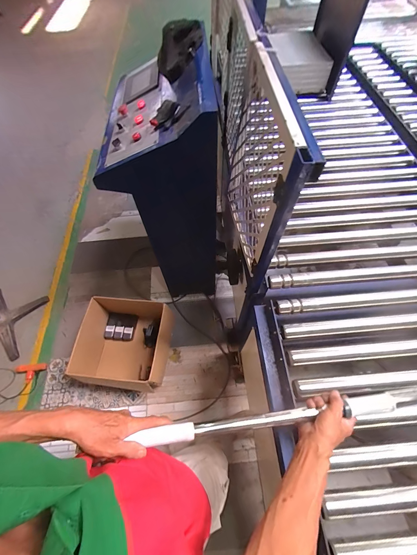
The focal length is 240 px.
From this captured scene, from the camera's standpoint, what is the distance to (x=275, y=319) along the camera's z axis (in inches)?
29.13

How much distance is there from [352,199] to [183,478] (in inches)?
43.24

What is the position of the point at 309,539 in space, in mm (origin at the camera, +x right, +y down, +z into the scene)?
(136, 355, 319)

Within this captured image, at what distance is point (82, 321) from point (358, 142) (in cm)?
171.5

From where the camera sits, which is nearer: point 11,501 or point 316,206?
point 11,501

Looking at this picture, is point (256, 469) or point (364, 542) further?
point (256, 469)

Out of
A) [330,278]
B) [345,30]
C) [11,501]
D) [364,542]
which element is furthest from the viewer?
[345,30]

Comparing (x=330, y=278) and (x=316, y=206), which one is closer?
(x=330, y=278)

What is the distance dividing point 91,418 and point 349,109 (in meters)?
1.70

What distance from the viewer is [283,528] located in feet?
1.08

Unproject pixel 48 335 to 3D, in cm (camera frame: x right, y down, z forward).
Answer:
(-102.0, 36.8, 149.8)

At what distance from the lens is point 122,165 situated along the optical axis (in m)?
0.73

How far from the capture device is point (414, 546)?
48.6 centimetres

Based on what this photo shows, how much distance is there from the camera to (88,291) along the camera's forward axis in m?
1.61

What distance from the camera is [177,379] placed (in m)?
1.36

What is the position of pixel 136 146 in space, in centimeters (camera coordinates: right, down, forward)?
(-22.9, -41.9, 75.4)

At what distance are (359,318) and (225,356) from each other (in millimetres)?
849

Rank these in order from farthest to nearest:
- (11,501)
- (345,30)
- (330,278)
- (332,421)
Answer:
1. (345,30)
2. (330,278)
3. (332,421)
4. (11,501)

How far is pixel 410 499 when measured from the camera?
1.703ft

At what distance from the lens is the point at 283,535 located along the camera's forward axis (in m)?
0.32

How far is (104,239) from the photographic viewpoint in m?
1.86

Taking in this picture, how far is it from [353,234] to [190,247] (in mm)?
796

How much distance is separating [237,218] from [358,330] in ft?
1.82
